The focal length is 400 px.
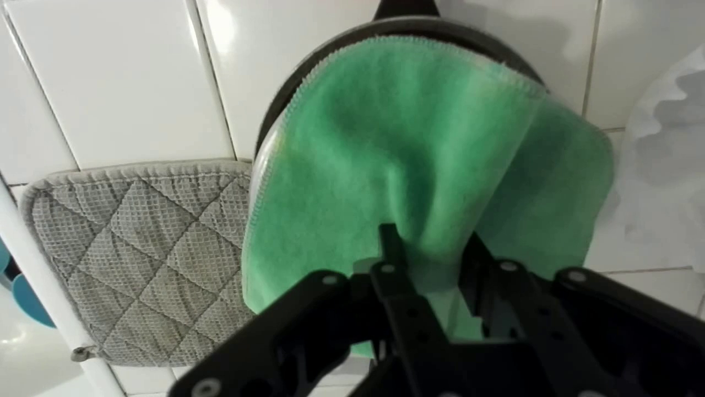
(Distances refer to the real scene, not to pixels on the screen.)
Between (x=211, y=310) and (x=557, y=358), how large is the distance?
0.945 feet

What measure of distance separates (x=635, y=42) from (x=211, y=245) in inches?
11.55

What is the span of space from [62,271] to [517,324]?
0.34 m

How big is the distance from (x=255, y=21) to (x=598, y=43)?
19.2cm

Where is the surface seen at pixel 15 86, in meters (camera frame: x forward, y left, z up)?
(0.251, 0.211, 0.071)

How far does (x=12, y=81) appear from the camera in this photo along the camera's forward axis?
0.25m

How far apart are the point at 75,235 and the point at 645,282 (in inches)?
16.43

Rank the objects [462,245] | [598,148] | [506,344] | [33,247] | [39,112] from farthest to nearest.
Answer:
1. [33,247]
2. [39,112]
3. [598,148]
4. [462,245]
5. [506,344]

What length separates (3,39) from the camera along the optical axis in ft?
0.78

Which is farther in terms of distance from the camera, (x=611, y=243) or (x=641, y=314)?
(x=611, y=243)

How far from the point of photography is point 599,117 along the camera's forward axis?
24.4 centimetres

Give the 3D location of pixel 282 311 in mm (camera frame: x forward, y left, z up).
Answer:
(104, 19, -28)

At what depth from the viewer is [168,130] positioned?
261 millimetres

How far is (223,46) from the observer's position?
0.23 m

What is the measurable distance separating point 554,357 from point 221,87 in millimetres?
229

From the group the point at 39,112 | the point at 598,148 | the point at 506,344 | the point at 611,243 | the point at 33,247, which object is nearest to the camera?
the point at 506,344

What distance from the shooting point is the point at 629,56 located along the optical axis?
8.98 inches

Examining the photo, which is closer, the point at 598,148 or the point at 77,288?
the point at 598,148

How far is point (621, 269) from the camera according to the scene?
0.29 metres

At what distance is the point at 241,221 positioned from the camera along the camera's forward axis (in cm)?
27.9

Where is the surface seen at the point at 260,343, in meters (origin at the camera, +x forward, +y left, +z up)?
(0.093, 0.022, -0.033)

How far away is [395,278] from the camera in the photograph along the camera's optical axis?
12.1 cm

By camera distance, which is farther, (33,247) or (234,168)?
(33,247)
